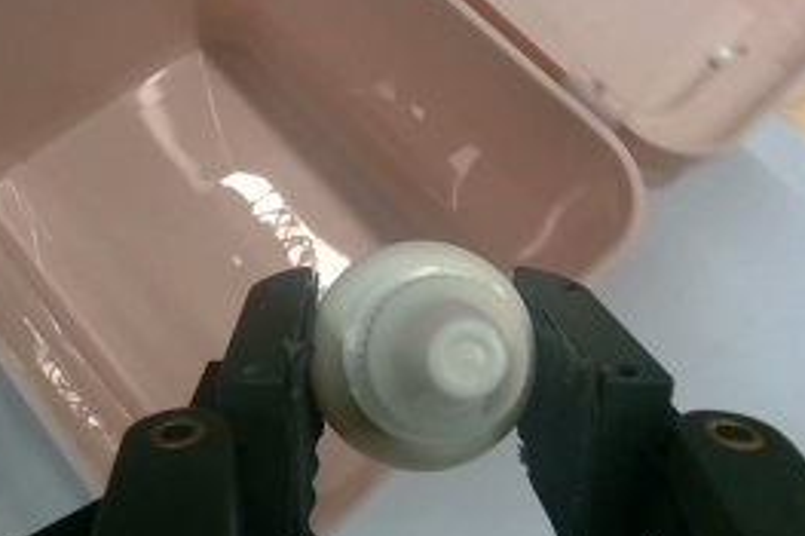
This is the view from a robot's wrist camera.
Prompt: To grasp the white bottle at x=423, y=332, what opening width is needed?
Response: 2.8 cm

